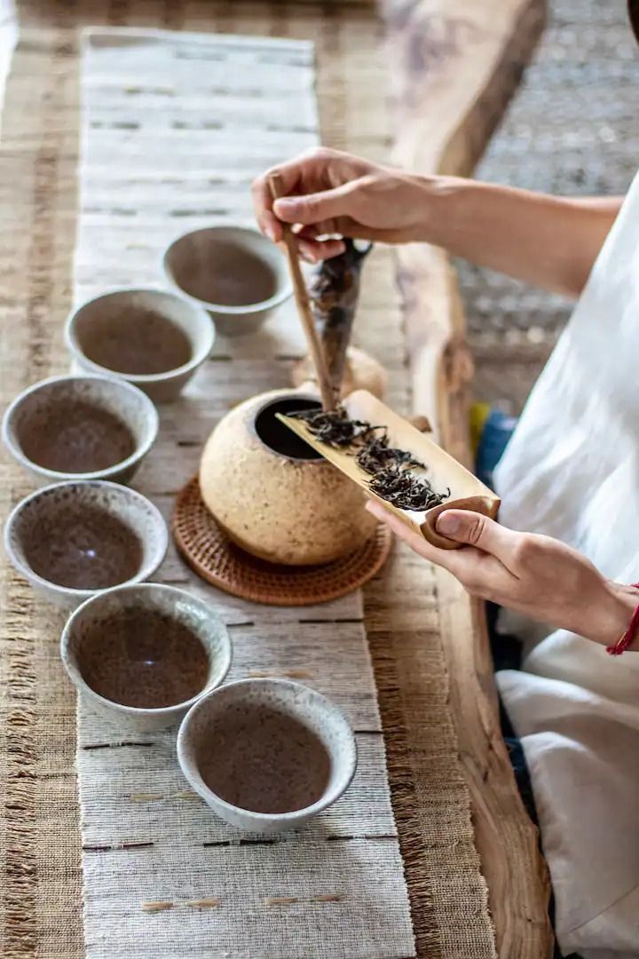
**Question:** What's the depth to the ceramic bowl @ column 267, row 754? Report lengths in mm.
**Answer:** 886 mm

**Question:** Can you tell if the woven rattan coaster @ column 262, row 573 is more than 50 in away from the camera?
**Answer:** no

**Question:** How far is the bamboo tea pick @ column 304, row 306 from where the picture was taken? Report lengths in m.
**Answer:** 1.01 m

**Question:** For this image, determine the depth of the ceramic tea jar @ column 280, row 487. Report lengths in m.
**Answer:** 0.95 m

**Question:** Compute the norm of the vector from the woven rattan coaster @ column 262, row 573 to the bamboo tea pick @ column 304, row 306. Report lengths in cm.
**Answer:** 16 cm

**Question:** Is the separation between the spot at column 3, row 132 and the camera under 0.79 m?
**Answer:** no

